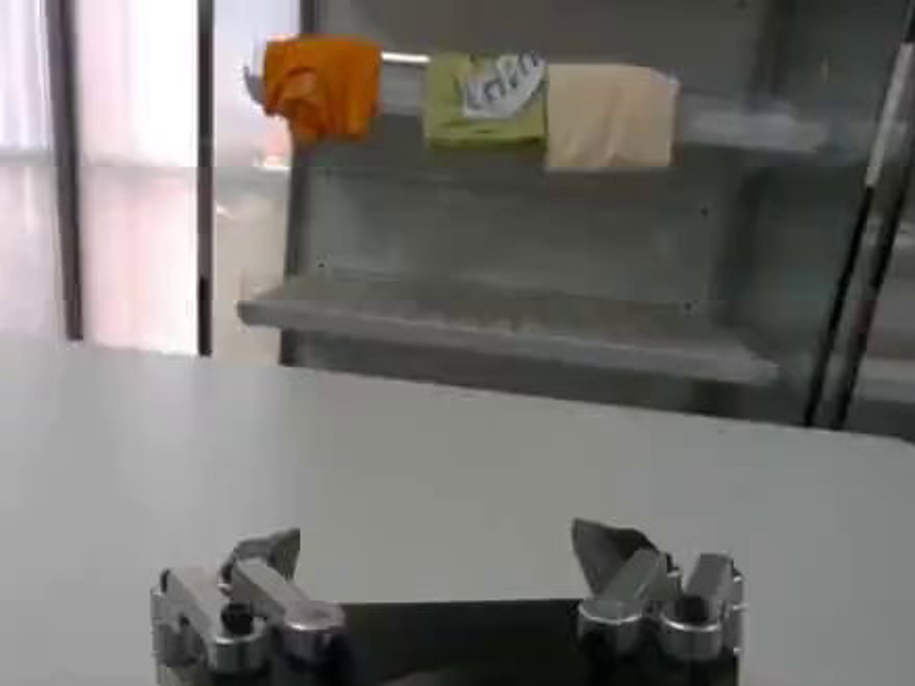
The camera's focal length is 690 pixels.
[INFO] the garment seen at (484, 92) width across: 18.2 centimetres.
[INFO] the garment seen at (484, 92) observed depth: 105.7 centimetres.
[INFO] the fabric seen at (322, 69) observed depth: 106.5 centimetres.
